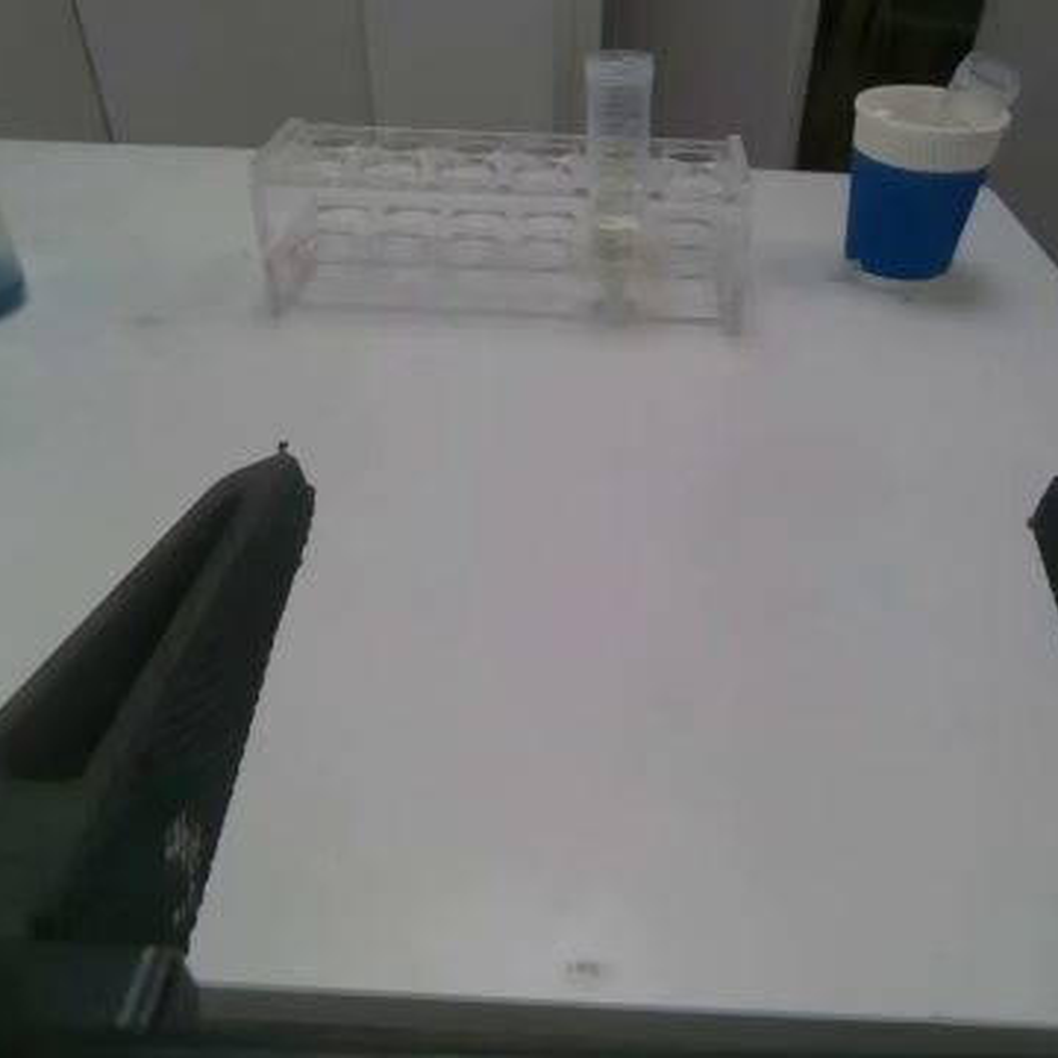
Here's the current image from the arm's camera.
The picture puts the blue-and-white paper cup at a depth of 47.2 cm.
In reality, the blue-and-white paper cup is 6.6 cm wide.
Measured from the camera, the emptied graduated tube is 42.5 cm away.
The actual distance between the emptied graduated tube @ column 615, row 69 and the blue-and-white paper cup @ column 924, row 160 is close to 16.3 cm.
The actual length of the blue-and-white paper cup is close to 10.3 cm.
